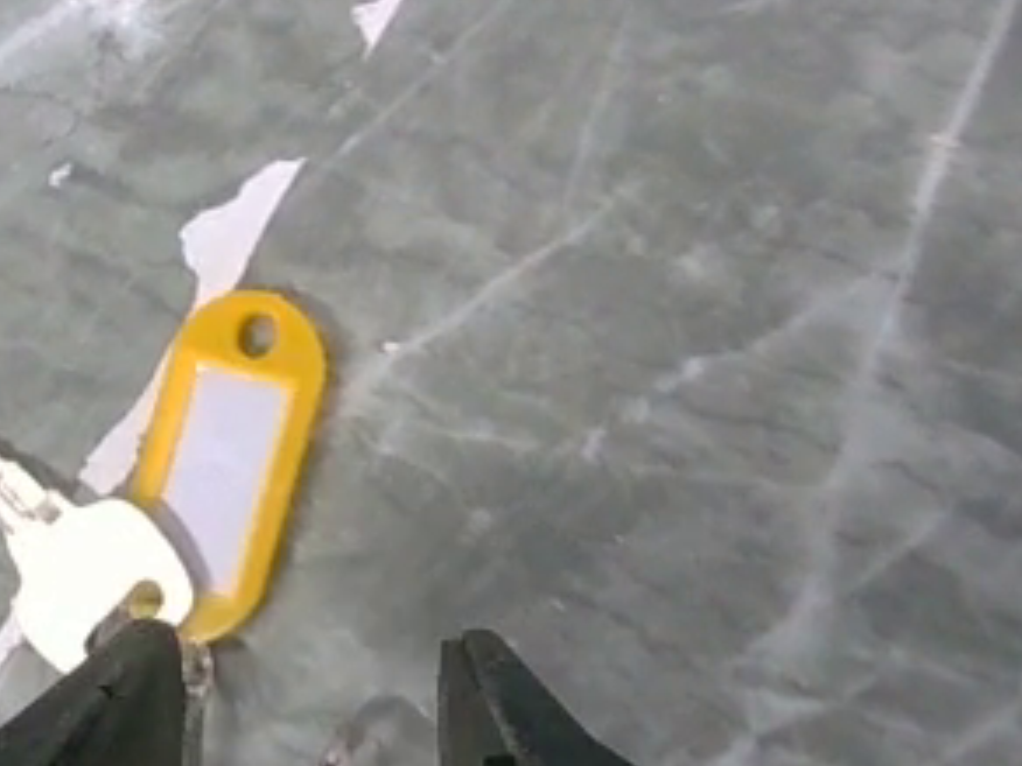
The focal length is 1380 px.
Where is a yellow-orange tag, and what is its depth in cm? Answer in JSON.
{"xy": [246, 369], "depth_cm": 18.8}
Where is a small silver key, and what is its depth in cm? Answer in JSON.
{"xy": [92, 561], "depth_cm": 19.0}
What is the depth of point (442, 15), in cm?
19.0
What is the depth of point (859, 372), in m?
0.181
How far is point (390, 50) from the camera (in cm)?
19.1
